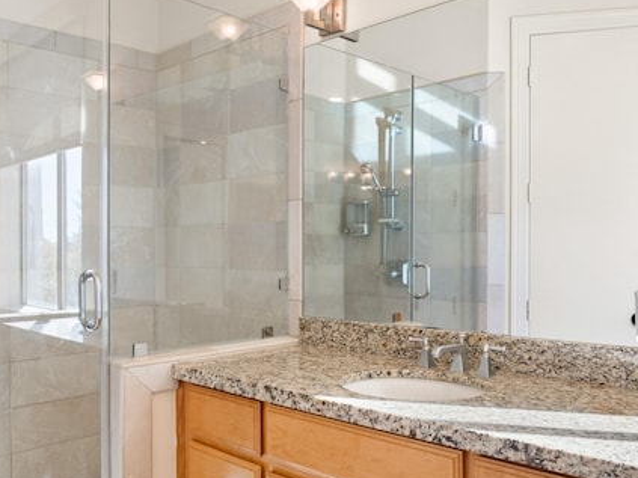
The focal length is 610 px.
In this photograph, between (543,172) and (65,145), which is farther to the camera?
(65,145)

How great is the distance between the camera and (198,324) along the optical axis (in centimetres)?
228

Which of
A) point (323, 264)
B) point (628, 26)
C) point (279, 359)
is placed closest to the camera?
point (628, 26)

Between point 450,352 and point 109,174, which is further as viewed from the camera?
point 109,174

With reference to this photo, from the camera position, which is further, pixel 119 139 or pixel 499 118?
pixel 119 139

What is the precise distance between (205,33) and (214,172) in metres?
0.55

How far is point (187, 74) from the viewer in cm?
247

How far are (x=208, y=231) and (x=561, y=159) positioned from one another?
133 centimetres

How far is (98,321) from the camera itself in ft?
6.79

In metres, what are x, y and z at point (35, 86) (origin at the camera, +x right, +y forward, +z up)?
(-1.05, 2.29, 0.56)

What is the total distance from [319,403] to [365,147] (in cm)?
116

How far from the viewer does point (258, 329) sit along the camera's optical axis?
238cm

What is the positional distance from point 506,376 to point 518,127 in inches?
29.2

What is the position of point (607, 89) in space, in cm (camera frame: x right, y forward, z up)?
(79, 167, 41)

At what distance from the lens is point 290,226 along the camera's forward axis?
2.49 meters

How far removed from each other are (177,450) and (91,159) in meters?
1.08

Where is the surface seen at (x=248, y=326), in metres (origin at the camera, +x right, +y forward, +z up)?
(-0.28, 2.36, -0.34)

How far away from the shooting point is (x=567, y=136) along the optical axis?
68.5 inches

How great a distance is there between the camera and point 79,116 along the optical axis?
226 centimetres

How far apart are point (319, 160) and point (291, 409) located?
1167mm

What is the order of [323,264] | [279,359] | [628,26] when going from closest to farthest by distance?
[628,26] < [279,359] < [323,264]

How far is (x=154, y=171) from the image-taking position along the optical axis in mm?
2349

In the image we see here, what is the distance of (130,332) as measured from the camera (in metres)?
2.04
